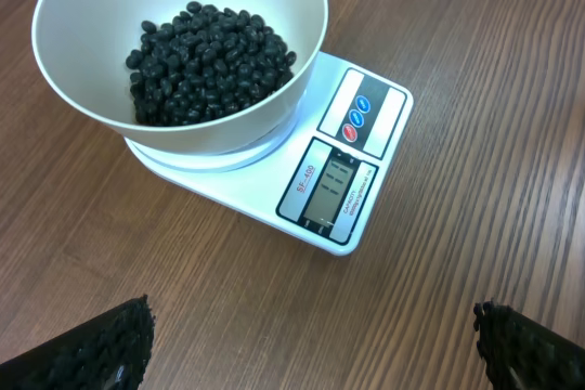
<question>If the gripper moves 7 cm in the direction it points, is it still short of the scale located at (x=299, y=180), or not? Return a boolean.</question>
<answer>true</answer>
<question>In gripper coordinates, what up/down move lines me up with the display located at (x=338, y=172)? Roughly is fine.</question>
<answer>3 cm down</answer>
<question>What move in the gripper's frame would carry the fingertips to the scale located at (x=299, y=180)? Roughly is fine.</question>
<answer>2 cm to the left, 3 cm down, 16 cm forward</answer>
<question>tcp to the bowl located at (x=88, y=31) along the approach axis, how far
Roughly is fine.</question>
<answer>18 cm</answer>
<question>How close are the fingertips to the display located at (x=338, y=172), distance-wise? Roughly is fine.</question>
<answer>18 cm</answer>
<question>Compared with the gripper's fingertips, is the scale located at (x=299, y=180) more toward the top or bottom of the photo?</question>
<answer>top</answer>
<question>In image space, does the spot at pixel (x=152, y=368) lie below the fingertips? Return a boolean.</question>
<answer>true</answer>
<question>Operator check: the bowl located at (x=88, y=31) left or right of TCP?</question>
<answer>left</answer>
